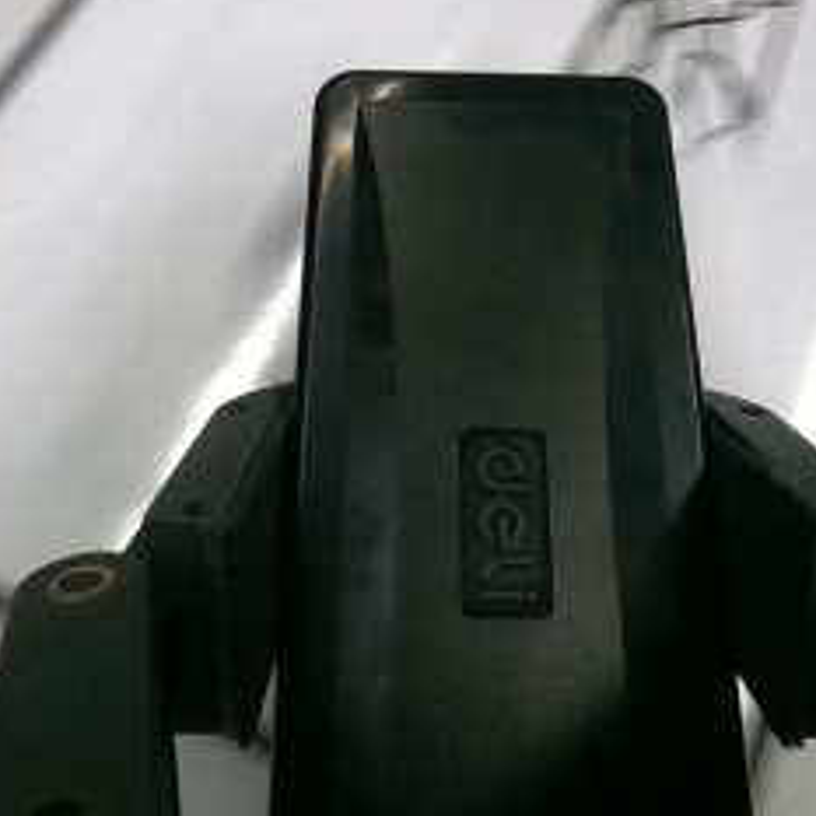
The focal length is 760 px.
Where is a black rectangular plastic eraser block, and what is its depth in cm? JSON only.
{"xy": [506, 674], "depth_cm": 7.0}
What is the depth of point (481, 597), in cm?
7.3
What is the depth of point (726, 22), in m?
0.14
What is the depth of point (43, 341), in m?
0.12
